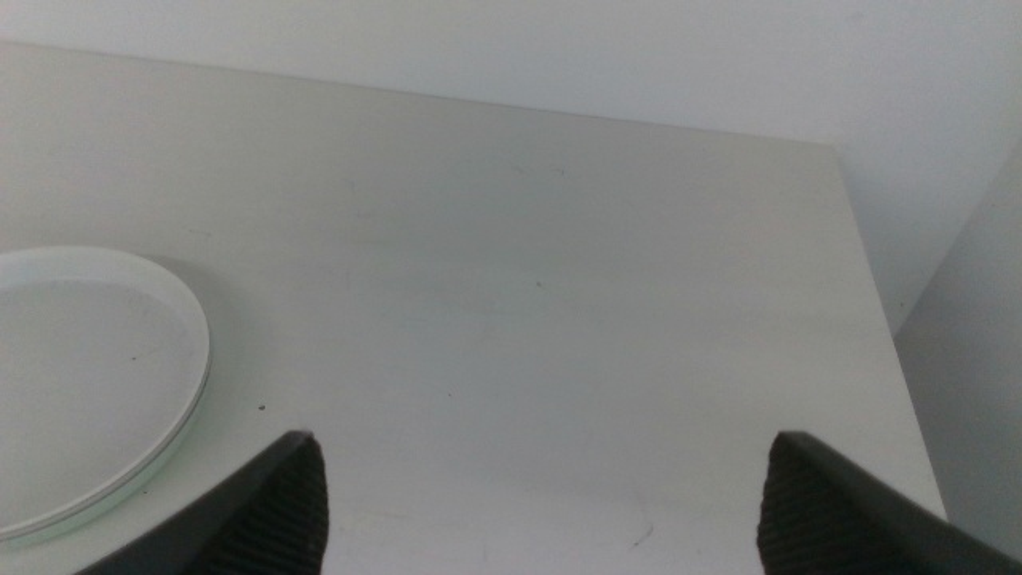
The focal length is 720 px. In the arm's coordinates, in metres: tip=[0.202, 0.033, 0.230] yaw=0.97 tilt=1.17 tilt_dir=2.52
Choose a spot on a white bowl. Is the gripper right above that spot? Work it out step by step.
White bowl: pixel (80, 376)
Where the gripper would land: below the image
Offset right in the image ≈ -0.237 m
Offset up in the image ≈ 0.193 m
Image right, in the arm's axes = (cos(yaw), sin(yaw)) = (cos(0.97), sin(0.97)) = (0.565, 0.825)
Image up, in the arm's axes = (-sin(yaw), cos(yaw)) = (-0.825, 0.565)
Move = offset right × image right + offset up × image up = -0.237 × (0.565, 0.825) + 0.193 × (-0.825, 0.565) = (-0.293, -0.086) m
New position = tip + move = (0.202, 0.033) + (-0.293, -0.086) = (-0.091, -0.053) m
Length of the move = √((-0.293)² + (-0.086)²) = 0.305 m
Lined up (within 0.02 m)? 0.305 ≥ 0.02, so no
